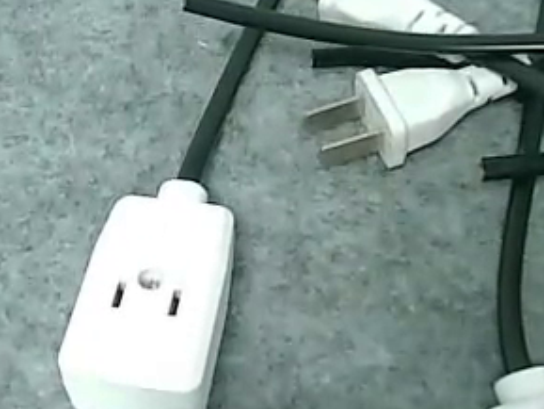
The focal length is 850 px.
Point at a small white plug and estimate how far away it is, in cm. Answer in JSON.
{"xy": [401, 112], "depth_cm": 19.8}
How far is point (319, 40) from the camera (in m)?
0.212
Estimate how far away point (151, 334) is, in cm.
17.0
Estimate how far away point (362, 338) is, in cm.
18.9
